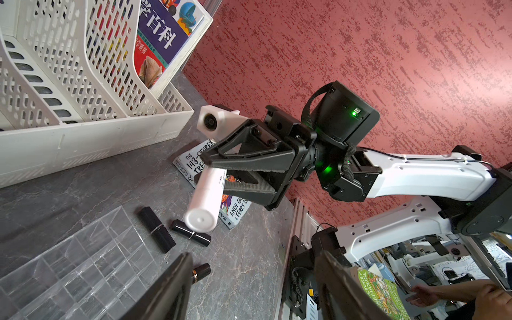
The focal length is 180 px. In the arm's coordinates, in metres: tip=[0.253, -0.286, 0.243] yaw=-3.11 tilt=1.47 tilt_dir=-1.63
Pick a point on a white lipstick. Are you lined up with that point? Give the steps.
White lipstick: pixel (206, 200)
Going straight down, the gripper lands: below the image
Offset right in the image ≈ -0.031 m
Offset up in the image ≈ 0.026 m
Image right, in the arm's axes = (cos(yaw), sin(yaw)) = (cos(-3.11), sin(-3.11)) = (-1.000, -0.032)
Image up, in the arm's axes = (-sin(yaw), cos(yaw)) = (0.032, -1.000)
Move = offset right × image right + offset up × image up = -0.031 × (-1.000, -0.032) + 0.026 × (0.032, -1.000) = (0.032, -0.025) m
Target = tip + move = (0.253, -0.286) + (0.032, -0.025) = (0.285, -0.311) m
Distance to move = √(0.032² + (-0.025)²) = 0.041 m
Lined up (within 0.02 m)? 0.041 ≥ 0.02, so no
